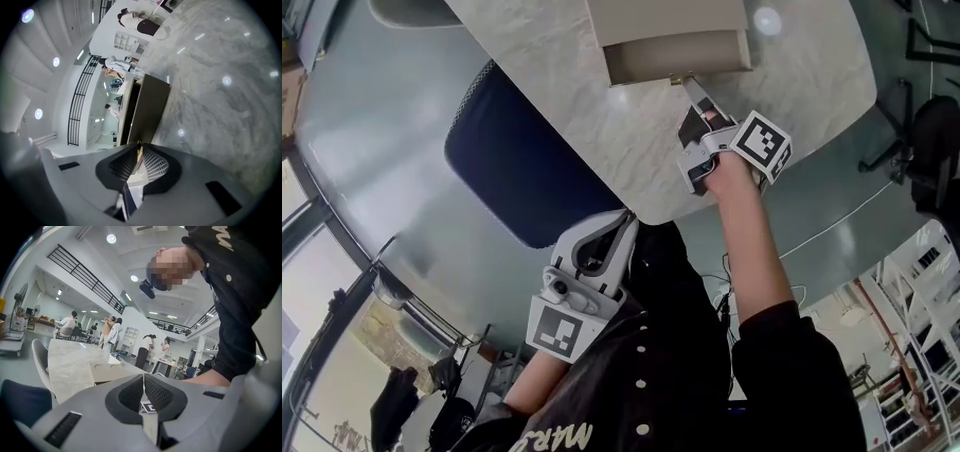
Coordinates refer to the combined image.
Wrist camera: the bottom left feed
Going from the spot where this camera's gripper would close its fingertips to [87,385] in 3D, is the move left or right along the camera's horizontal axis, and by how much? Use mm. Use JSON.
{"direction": "left", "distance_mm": 277}

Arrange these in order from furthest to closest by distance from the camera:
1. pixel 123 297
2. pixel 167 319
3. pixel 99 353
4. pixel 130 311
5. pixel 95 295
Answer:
pixel 167 319, pixel 123 297, pixel 130 311, pixel 95 295, pixel 99 353

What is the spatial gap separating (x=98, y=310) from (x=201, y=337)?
7.360 meters

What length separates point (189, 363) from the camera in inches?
236.87

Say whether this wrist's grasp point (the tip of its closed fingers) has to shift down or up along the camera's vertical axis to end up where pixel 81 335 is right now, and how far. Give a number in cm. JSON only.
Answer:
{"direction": "up", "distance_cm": 25.4}

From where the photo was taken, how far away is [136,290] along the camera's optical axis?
6.245 m

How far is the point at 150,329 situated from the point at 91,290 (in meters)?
4.453

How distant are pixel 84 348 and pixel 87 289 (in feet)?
13.150

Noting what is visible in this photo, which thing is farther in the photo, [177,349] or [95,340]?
[177,349]

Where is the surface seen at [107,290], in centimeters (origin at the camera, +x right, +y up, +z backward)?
(-241.8, 348.1, -377.2)

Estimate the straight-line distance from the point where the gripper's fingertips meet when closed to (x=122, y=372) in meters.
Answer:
0.396

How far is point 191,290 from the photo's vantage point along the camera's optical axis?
378.1 cm

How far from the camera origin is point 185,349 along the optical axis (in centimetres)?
601.5

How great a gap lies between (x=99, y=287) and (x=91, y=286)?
64.0 cm

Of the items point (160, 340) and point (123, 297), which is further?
point (123, 297)

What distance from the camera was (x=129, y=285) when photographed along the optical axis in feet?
17.183

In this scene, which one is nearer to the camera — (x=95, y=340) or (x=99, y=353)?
(x=99, y=353)

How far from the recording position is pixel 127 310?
543.4 centimetres

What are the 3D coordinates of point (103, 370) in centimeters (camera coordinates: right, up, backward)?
(-23.9, -19.1, -36.2)

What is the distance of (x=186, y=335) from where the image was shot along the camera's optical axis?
5.623 meters

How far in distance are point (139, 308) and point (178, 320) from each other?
5.408 m

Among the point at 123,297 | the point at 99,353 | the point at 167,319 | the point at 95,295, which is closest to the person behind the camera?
the point at 99,353

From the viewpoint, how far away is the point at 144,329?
4.706m

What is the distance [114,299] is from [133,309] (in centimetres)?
175.0

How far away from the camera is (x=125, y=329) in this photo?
16.618 ft

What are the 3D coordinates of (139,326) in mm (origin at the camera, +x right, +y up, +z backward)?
(-144, 950, -4837)

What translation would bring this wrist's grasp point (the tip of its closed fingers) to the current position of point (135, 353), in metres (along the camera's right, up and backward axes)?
(-0.469, -0.969, -4.625)
